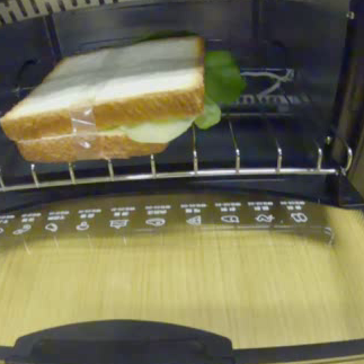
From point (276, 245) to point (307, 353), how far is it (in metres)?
0.13

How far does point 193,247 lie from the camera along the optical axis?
23.9 cm

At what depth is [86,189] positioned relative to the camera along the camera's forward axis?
0.23 m

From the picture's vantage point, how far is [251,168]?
0.770ft

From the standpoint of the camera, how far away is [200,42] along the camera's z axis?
242 millimetres

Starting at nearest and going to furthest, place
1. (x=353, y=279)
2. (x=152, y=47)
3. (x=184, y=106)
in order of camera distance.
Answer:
1. (x=184, y=106)
2. (x=353, y=279)
3. (x=152, y=47)

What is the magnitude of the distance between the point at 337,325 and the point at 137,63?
21.2 cm

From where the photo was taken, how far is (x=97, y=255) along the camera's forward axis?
0.24 meters

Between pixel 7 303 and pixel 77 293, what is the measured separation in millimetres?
48

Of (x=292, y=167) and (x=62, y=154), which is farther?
(x=292, y=167)

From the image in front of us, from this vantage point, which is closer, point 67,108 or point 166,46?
point 67,108

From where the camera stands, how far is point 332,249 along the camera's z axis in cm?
23.1

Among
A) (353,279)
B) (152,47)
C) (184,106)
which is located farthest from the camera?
(152,47)

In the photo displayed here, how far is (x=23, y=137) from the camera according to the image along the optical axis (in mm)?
185

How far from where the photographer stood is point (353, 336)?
17.5 cm

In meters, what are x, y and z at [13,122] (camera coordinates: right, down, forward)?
(-0.088, -0.041, 0.181)

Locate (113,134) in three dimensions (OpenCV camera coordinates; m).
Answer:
(-0.034, -0.028, 0.182)

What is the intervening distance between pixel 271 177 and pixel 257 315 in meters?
0.10

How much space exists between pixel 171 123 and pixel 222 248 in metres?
0.10

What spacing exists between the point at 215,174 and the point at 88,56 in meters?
0.13

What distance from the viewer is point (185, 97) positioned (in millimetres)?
173

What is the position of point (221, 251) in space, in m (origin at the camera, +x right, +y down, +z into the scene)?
(0.026, 0.051, 0.234)
